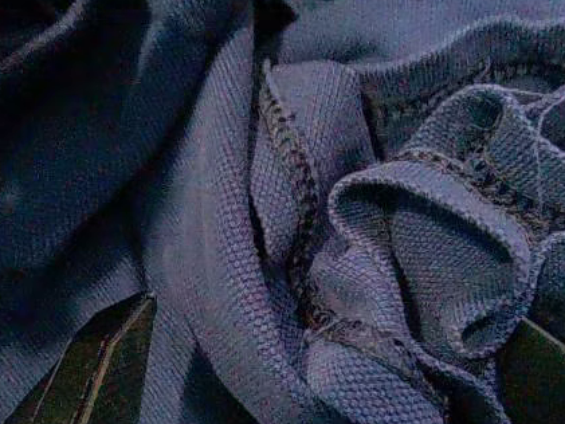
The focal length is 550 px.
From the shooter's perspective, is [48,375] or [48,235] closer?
[48,375]

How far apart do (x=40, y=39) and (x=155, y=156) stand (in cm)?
3.4

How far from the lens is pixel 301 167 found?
102 mm

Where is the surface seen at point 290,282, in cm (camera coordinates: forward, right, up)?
(10.1, 0.1, -1.3)

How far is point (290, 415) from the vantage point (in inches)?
3.38

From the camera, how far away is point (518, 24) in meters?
0.111

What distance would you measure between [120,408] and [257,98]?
6.4 centimetres

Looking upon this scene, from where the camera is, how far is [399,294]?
0.319 feet

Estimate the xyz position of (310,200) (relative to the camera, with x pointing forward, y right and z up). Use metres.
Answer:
(0.102, 0.005, 0.002)

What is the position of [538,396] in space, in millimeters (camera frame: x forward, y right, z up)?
(88, 42, -30)

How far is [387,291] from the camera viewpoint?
3.74 inches

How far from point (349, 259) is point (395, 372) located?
2.2 centimetres

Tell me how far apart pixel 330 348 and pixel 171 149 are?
2.11 inches

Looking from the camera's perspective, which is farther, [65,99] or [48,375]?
[65,99]

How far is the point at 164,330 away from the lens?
115 mm

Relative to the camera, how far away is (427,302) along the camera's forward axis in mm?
100

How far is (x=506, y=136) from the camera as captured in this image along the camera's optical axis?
3.92 inches

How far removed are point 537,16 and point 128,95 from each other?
0.085 m

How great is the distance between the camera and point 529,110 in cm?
10.3
